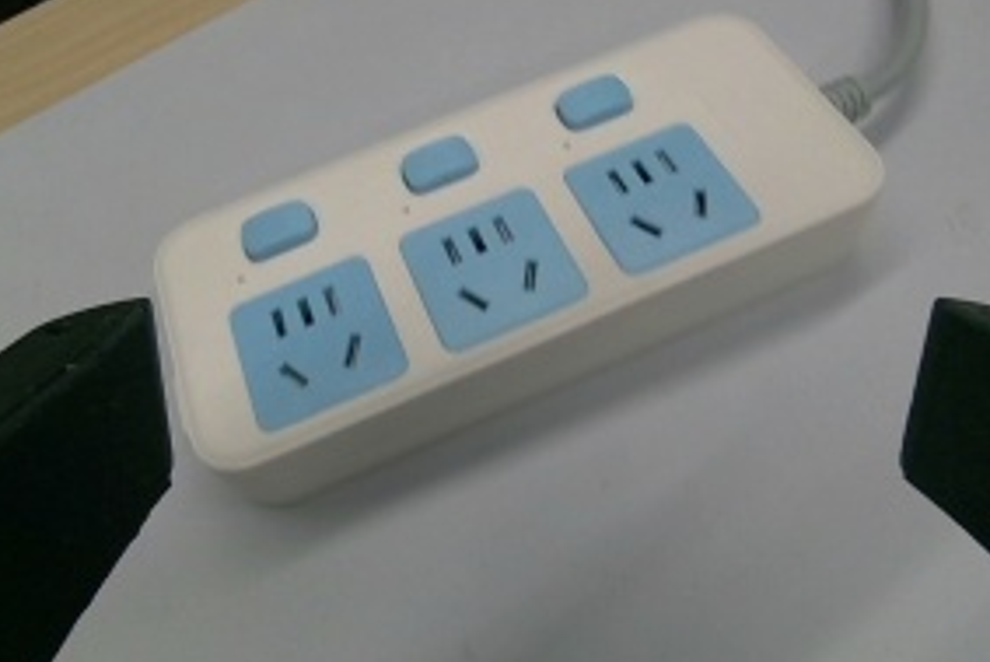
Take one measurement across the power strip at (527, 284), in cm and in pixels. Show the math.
True span ~ 7.3 cm
Opposite edges: (454, 117), (568, 377)
Span in the image = sqrt((568 - 454)**2 + (377 - 117)**2) = 284 px
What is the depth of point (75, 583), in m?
0.072
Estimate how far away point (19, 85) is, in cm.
30.5
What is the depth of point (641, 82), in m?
0.191
